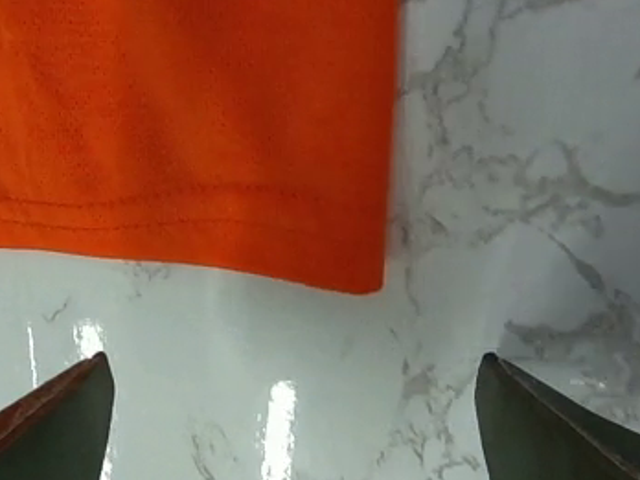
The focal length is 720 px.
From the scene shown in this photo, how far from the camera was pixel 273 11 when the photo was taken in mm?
136

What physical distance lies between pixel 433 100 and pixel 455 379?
0.203 ft

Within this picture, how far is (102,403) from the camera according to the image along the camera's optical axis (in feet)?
0.45

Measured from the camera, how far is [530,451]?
0.12 meters

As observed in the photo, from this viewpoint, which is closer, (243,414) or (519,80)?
(519,80)

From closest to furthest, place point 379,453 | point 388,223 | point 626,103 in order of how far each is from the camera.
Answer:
1. point 626,103
2. point 388,223
3. point 379,453

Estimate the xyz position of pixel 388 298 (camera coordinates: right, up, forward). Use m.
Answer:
(0.015, -0.013, 0.157)

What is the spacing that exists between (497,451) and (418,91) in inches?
2.75

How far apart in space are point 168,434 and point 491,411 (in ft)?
0.32

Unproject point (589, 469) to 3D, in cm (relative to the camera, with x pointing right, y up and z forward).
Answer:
(3.5, -2.9, 9.1)

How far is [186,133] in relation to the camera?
153 millimetres

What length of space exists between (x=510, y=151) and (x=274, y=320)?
6.7cm

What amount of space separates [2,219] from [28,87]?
0.125 ft

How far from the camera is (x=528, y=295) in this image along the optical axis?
14.6 cm

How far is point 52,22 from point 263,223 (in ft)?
0.20

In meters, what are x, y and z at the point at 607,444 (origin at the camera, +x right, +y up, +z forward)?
(0.039, -0.028, 0.096)

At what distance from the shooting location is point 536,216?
0.458 feet

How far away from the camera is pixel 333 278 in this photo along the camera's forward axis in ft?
0.51

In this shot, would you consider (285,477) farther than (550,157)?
Yes

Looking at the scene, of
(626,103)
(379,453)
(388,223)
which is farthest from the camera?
(379,453)

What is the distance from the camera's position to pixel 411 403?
16.6cm

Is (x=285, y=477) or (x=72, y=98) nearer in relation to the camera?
(x=72, y=98)

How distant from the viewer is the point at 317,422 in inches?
6.99
